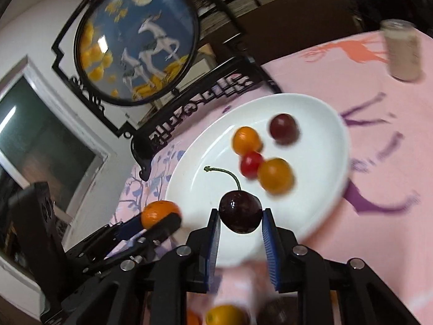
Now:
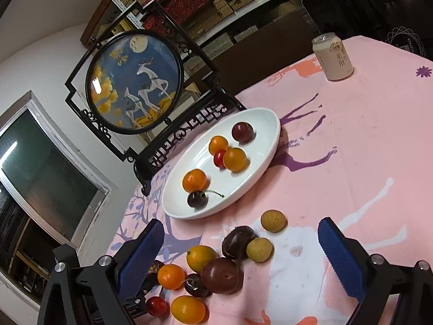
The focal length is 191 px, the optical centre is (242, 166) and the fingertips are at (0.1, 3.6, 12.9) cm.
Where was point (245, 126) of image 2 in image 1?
[289, 121]
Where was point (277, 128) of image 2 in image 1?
[344, 139]
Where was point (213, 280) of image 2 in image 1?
out of view
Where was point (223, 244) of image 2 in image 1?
[260, 313]
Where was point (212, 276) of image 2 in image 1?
out of view
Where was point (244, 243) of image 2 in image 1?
[292, 321]
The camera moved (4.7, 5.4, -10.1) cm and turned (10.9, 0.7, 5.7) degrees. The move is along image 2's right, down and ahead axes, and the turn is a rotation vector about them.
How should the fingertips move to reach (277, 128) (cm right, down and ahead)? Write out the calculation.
In image 1: (344, 139)
Lens distortion: too large to triangulate
Depth by eye ≈ 26.7 cm
Right of the camera ≈ 5.1 cm
Down from the camera ≈ -5.5 cm
Offset = (right, down, depth) - fingertips = (5.1, -5.5, 26.7) - (0.1, 3.6, 12.9) = (5.0, -9.1, 13.8) cm
Would the fingertips close on that exact spot? no
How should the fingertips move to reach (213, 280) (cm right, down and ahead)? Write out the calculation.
In image 1: out of view, so can't triangulate
Depth by eye ≈ 15.8 cm
Right of the camera ≈ -2.8 cm
Down from the camera ≈ 10.9 cm
Offset = (right, down, depth) - fingertips = (-2.8, 10.9, 15.8) - (0.1, 3.6, 12.9) = (-2.9, 7.3, 2.9) cm
Would the fingertips close on that exact spot? no
